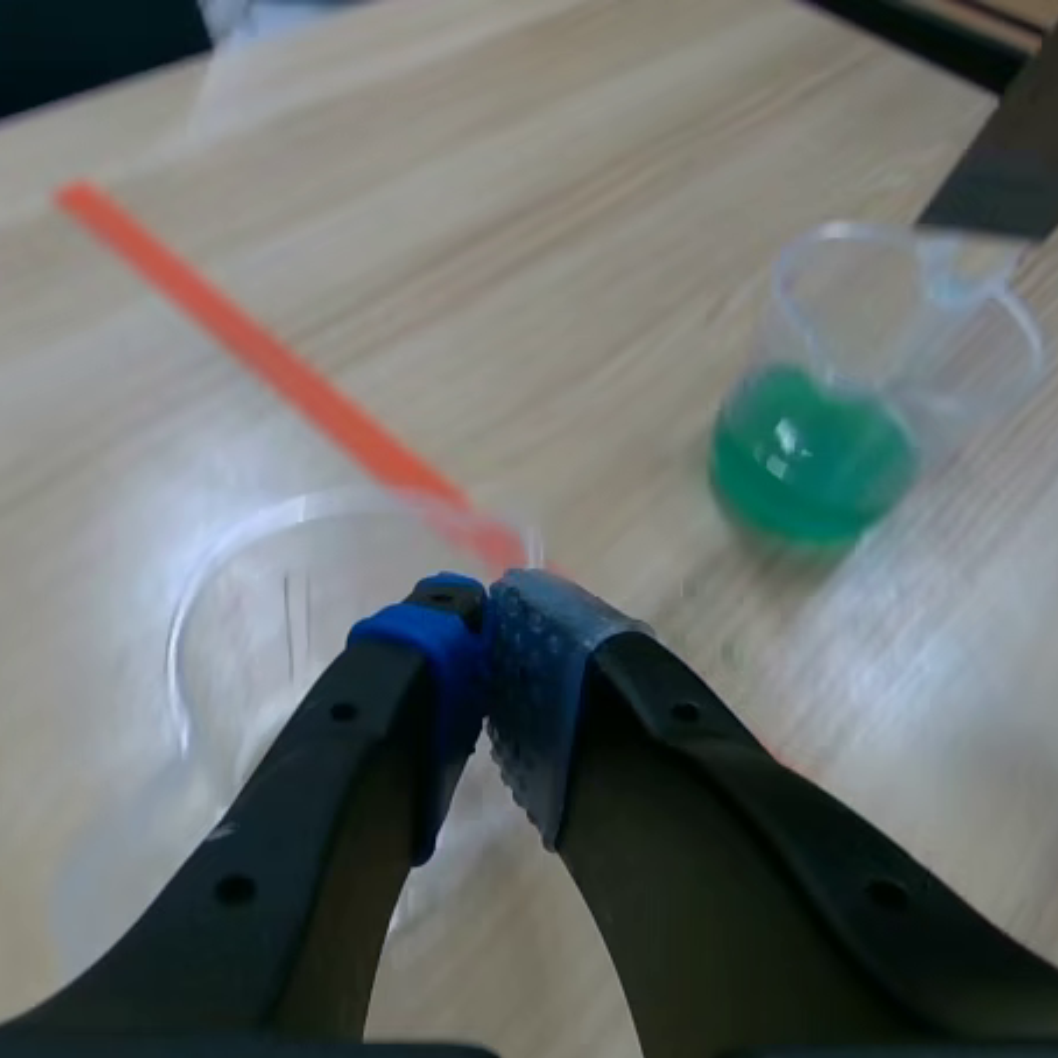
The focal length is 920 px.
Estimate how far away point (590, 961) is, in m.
0.258
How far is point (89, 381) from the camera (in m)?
0.364
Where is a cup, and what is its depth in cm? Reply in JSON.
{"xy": [898, 343], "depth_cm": 35.9}
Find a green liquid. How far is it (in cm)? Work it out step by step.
Pixel: (814, 460)
Edge pixels: (719, 424), (900, 497)
Size in the image = sqrt((900 - 719)**2 + (497 - 424)**2) = 195 px
Actual size ~ 7.1 cm
Distance from the camera = focal length * actual size / size in the image = 920 * 7.1 / 195 = 33.5 cm
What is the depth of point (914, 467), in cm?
32.6
